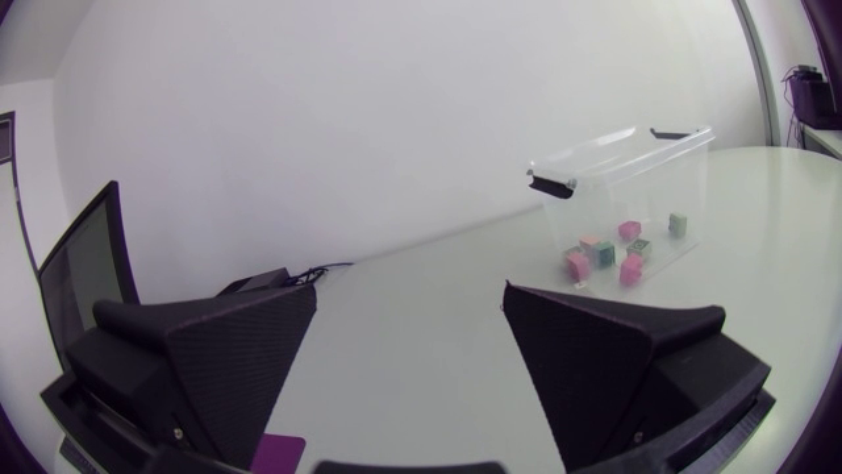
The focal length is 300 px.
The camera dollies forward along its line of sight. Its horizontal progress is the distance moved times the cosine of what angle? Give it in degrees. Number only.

18

